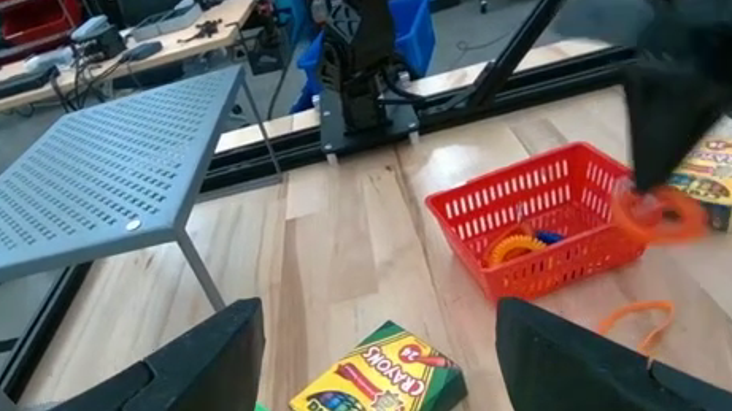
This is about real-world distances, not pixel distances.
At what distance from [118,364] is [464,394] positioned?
1.021ft

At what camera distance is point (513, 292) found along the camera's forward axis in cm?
39.3

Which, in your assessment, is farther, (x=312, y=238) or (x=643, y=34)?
(x=312, y=238)

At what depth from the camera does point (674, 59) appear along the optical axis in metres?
0.265

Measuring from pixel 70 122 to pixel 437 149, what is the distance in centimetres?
42.5

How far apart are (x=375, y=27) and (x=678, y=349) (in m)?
0.420

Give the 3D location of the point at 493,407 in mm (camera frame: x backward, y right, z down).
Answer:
(-335, 83, 133)

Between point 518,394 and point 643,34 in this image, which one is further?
point 643,34

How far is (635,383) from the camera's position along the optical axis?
68 millimetres

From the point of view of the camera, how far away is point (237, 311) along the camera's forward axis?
3.76 inches

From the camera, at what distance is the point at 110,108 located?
0.568 metres

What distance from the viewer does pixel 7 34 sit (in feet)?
12.063

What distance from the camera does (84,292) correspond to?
556 mm

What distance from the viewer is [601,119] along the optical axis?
0.599 m

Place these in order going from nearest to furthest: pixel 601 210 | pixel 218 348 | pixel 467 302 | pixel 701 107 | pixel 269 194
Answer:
pixel 218 348 < pixel 701 107 < pixel 467 302 < pixel 601 210 < pixel 269 194

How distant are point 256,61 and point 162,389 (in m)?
2.467

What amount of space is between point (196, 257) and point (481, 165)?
0.347 metres

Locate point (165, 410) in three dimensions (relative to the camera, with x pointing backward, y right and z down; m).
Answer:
(-0.059, -0.024, 0.025)

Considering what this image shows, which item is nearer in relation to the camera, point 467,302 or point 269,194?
point 467,302

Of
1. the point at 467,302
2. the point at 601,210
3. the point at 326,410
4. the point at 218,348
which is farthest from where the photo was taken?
the point at 601,210

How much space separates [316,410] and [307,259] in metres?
0.200

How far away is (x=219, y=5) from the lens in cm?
212.4

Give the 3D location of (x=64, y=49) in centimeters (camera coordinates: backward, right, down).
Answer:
(-203.3, -121.9, -62.9)
